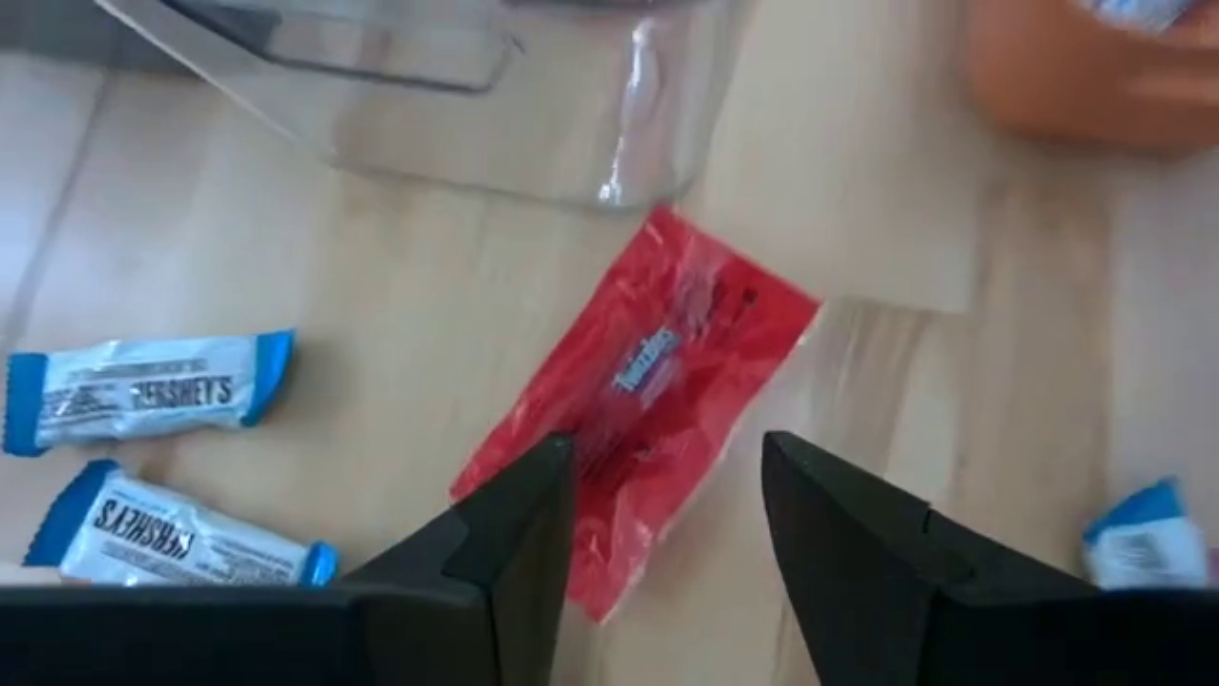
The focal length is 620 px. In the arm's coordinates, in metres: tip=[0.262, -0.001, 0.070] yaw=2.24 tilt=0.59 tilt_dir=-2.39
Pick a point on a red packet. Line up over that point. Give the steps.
Red packet: pixel (639, 404)
Going straight down, the gripper lands at: (663, 473)
Gap right in the image ~ -0.007 m
Gap up in the image ~ 0.021 m
Image right, in the arm's axes = (cos(yaw), sin(yaw)) = (cos(2.24), sin(2.24)) = (-0.620, 0.784)
Image up, in the arm's axes = (-sin(yaw), cos(yaw)) = (-0.784, -0.620)
Move = gap right * image right + gap up * image up = -0.007 * (-0.620, 0.784) + 0.021 * (-0.784, -0.620) = (-0.012, -0.019) m
Goal = tip + move = (0.262, -0.001) + (-0.012, -0.019) = (0.250, -0.020) m
Distance to move = sqrt((-0.012)**2 + (-0.019)**2) = 0.022 m
Lined up to begin with (within 0.02 m)? 0.022 >= 0.02, so no
